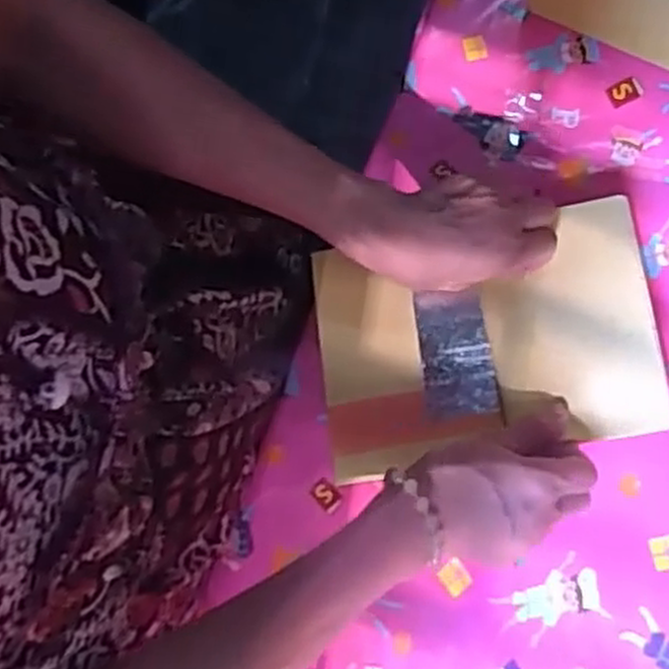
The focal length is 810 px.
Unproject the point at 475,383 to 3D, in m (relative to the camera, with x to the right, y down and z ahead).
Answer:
(0.100, 0.032, 0.571)

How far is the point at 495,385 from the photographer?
56.6 cm

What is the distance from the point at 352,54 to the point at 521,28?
0.955 metres

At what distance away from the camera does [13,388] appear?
30.8 centimetres

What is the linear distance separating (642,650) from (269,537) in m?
0.268

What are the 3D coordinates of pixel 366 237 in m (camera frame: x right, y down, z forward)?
(0.020, -0.059, 0.485)

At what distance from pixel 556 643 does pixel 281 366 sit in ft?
0.885

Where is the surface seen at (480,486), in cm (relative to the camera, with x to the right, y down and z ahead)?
(9.0, 8.6, 50.1)

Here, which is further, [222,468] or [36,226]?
[222,468]

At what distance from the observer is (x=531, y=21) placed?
601 millimetres

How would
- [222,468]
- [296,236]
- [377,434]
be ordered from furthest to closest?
[296,236], [377,434], [222,468]

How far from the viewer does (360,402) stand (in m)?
0.587

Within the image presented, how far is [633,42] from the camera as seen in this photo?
0.558 meters

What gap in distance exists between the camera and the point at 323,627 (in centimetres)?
45.8

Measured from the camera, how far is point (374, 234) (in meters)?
0.485

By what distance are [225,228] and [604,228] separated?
25.9 centimetres

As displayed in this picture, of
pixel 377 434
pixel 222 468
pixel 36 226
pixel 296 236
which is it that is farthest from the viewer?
pixel 296 236

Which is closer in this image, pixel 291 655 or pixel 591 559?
pixel 291 655

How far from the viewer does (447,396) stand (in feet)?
1.888

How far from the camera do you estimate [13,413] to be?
0.312 metres

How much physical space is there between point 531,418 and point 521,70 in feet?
0.881

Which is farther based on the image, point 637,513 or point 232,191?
point 637,513

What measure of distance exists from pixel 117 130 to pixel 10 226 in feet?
0.498
